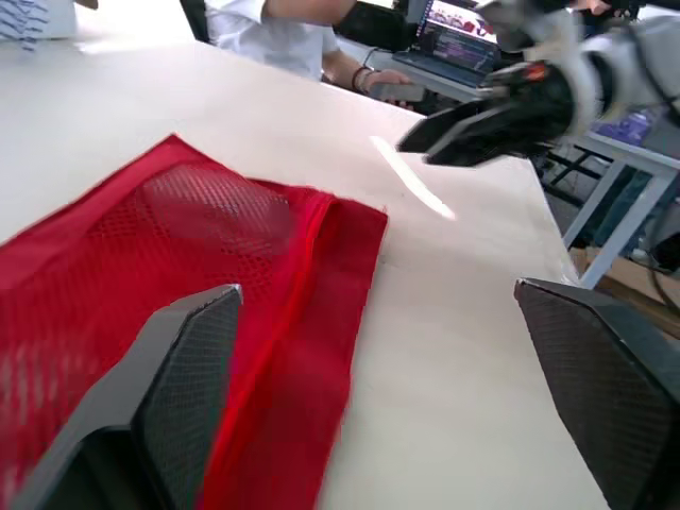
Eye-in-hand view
From the camera, pixel (534, 259) is more distant than pixel (407, 469) by 7 inches.
The pouch near (214, 244) is at a depth of 9 inches.
Going straight from pixel (551, 22) to the pouch near (214, 244) covers 10 inches.
For the person near (277, 32) versus pixel (630, 24), the deeper object is the person near (277, 32).
Between pixel (276, 370) and pixel (221, 406), the one closer to the camera is pixel (221, 406).
